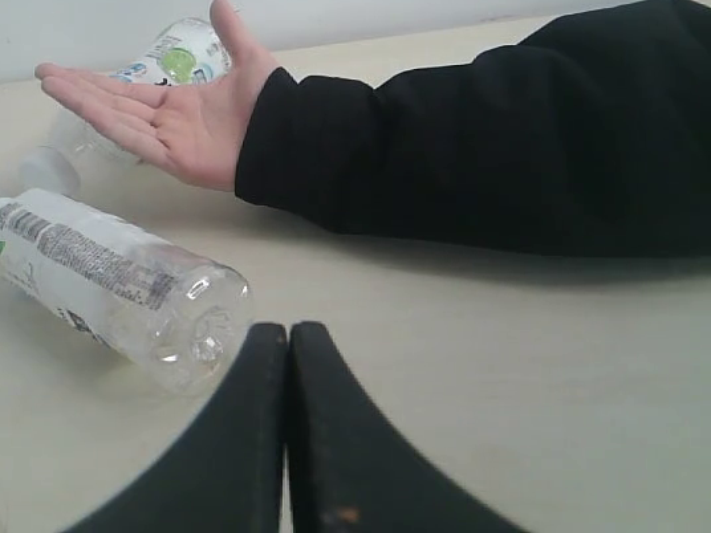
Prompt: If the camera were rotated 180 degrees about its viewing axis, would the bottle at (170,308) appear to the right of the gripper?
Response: Yes.

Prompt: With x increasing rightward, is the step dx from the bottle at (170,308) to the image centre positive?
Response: Yes.

